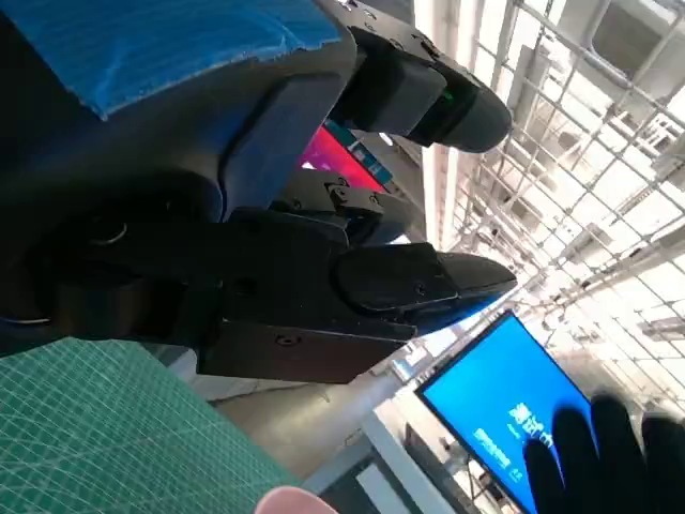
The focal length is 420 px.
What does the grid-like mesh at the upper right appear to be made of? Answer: Metal wire
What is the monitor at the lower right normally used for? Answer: Displaying visual information
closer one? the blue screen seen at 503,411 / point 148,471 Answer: Point 148,471
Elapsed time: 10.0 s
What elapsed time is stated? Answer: The stated elapsed time is 10.0 s.
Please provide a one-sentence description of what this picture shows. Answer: A black robotic hand with a strip of blue tape extends over a workspace with a green gridded surface, while a lit monitor, a metal mesh structure and dark fingertips are visible beyond it.
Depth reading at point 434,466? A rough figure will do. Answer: 1102 mm
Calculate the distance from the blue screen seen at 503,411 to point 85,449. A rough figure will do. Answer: 1041 mm
